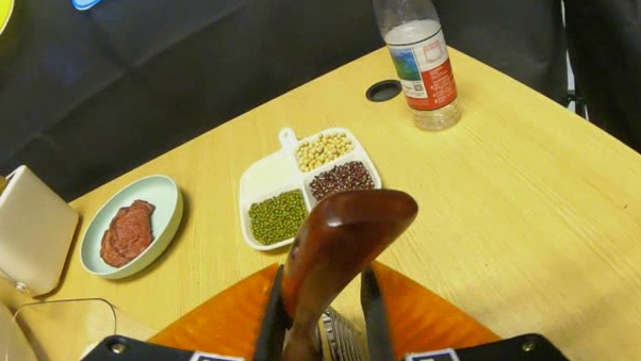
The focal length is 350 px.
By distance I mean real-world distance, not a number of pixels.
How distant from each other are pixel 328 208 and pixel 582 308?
0.22 metres

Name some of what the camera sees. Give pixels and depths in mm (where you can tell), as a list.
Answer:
- water bottle [418,48]
- clear container [70,330]
- white box [25,229]
- wooden spoon [337,240]: 88 mm

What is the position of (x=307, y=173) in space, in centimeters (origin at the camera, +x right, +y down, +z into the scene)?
(-1.5, -0.9, 38.1)

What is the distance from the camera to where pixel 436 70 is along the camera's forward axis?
295mm

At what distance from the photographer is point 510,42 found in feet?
1.79

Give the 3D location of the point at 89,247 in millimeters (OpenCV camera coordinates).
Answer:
(-355, 137, 439)

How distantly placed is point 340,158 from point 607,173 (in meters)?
0.28

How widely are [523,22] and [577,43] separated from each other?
0.400 feet

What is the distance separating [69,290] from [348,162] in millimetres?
491

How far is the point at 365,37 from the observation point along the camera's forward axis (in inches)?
24.29

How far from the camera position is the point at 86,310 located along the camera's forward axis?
368mm

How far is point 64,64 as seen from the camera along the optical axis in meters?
0.52

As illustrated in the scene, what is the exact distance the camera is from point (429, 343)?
0.09 metres

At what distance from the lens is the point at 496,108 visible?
337 mm

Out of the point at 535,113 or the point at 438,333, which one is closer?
the point at 438,333

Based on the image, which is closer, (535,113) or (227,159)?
(535,113)

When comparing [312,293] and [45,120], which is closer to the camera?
[312,293]

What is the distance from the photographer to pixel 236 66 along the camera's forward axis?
612 mm
